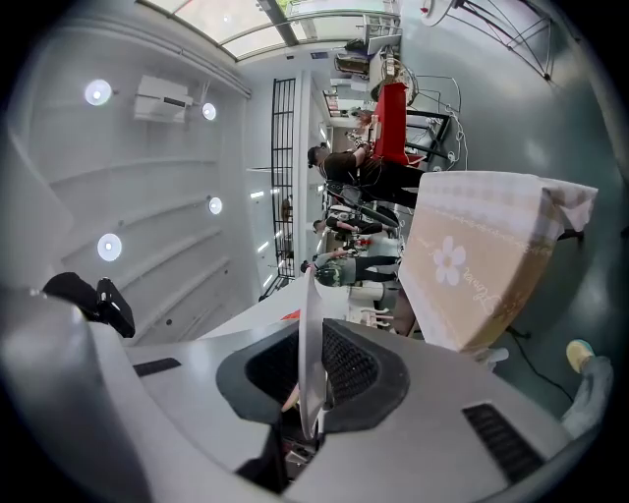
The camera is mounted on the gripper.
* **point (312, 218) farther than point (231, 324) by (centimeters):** 316
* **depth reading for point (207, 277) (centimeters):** 523
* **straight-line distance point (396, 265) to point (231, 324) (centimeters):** 327
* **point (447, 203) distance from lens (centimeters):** 43
